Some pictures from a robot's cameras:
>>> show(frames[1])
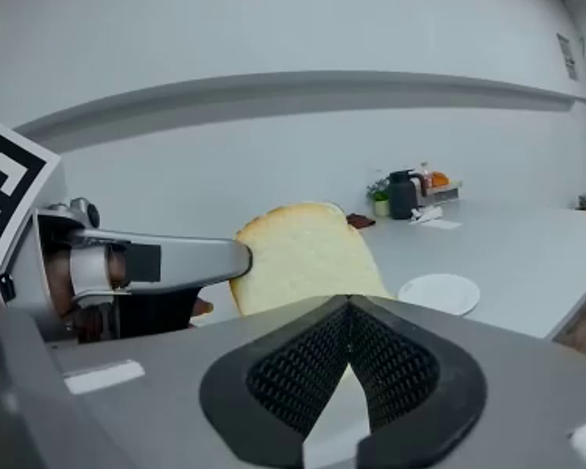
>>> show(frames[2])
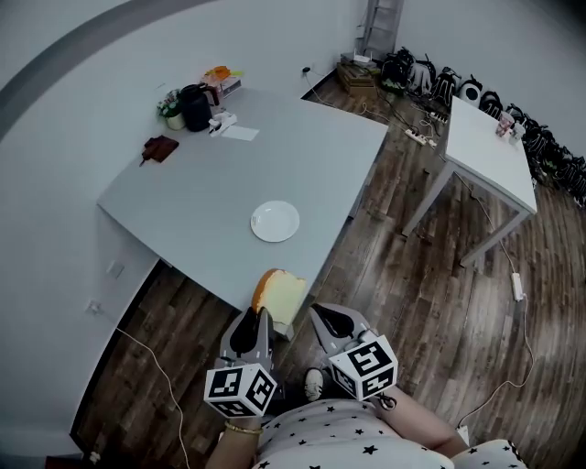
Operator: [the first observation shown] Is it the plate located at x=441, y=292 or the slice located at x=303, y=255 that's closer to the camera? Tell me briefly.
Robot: Should be the slice.
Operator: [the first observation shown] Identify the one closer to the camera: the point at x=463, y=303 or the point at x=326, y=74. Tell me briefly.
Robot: It looks like the point at x=463, y=303 is nearer.
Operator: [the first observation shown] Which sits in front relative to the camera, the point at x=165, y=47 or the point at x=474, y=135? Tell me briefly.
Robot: The point at x=165, y=47, I think.
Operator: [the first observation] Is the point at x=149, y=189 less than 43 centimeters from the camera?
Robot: no
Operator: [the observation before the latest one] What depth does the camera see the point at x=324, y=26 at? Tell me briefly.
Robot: I'd say 80.6 centimeters.
